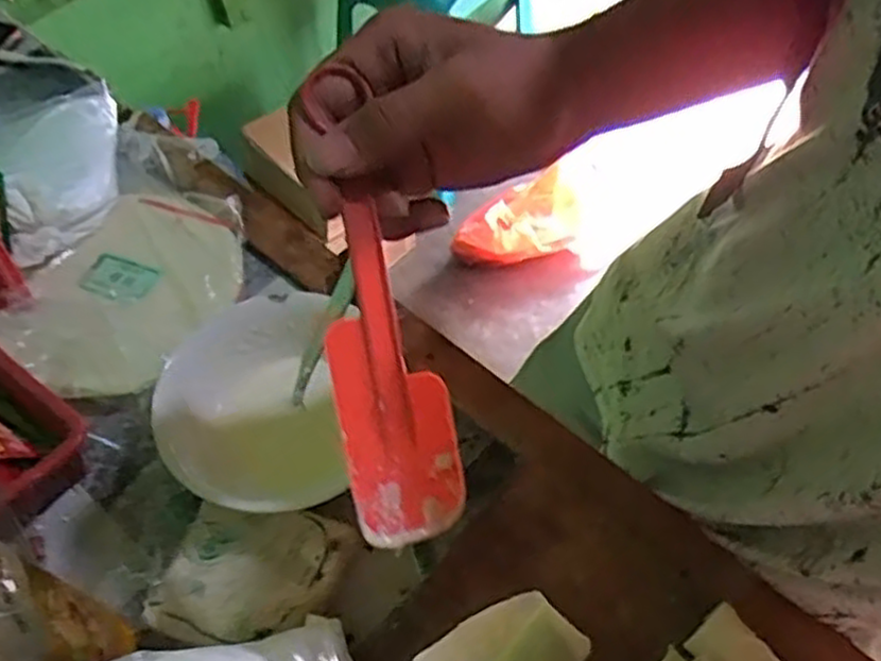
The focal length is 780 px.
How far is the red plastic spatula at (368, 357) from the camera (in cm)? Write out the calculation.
Opposite edges: (353, 196), (418, 541)
Real size ≈ 14.7 cm
Size in the image = √((418 − 353)² + (541 − 196)²) = 351 px
Depth = focal length × real size ÷ size in the image = 780 × 14.7 ÷ 351 = 32.7 cm
